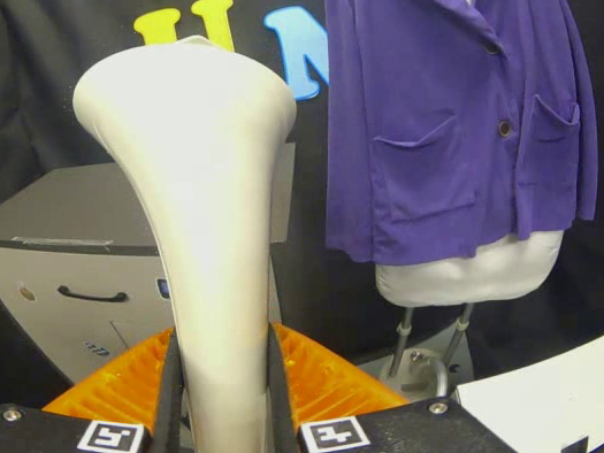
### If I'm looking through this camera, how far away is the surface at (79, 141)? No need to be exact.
1.00 meters

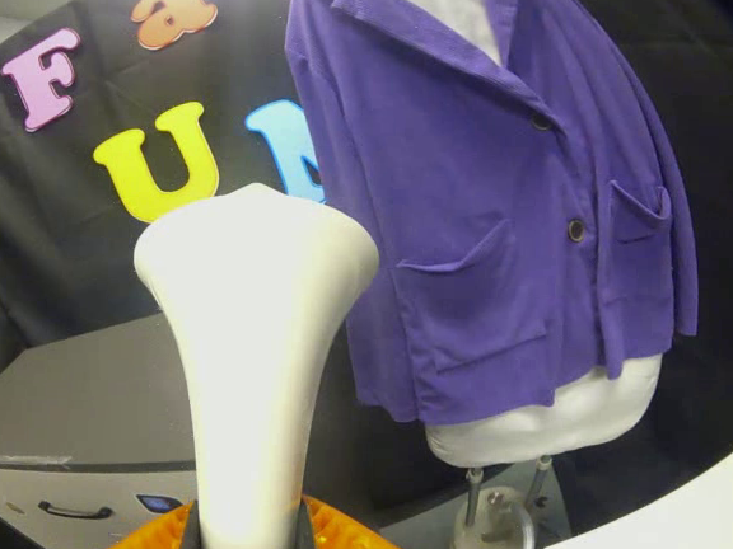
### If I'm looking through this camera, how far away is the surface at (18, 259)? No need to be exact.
0.80 meters

